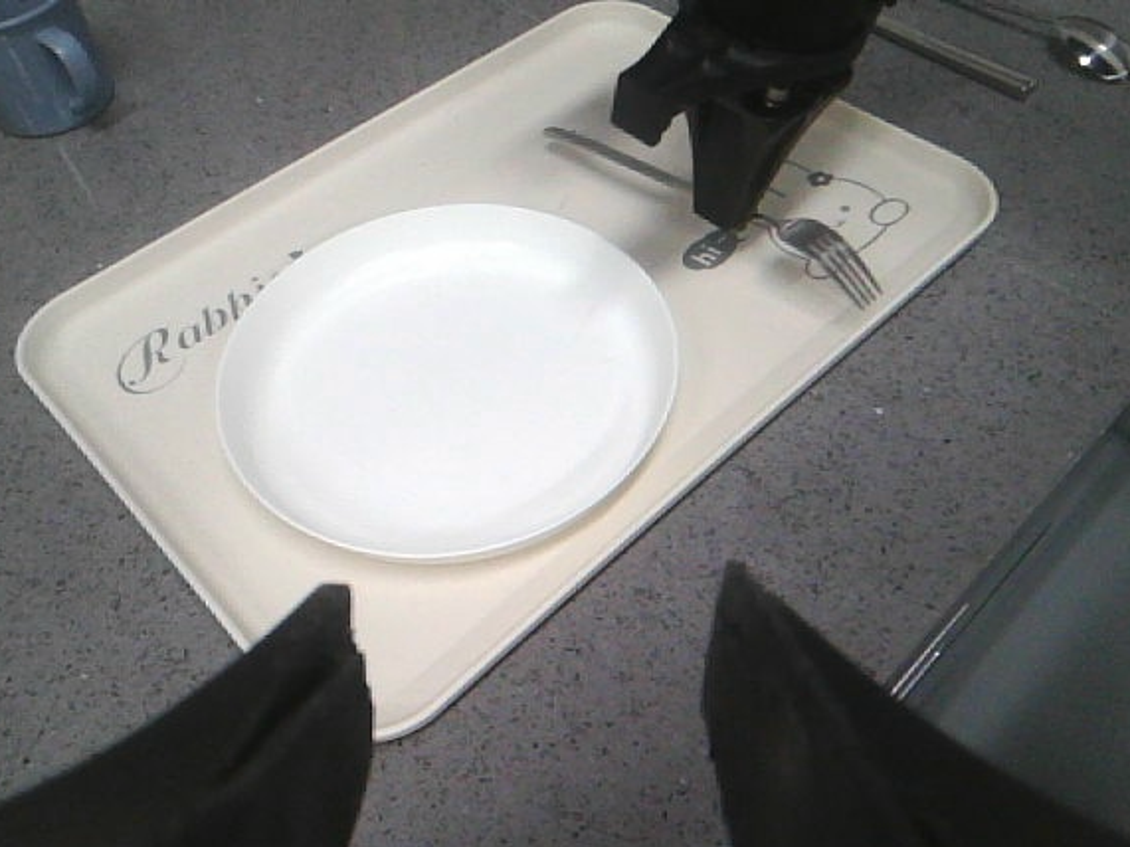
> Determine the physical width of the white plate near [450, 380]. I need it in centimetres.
18.2 cm
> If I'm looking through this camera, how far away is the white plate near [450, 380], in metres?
0.401 m
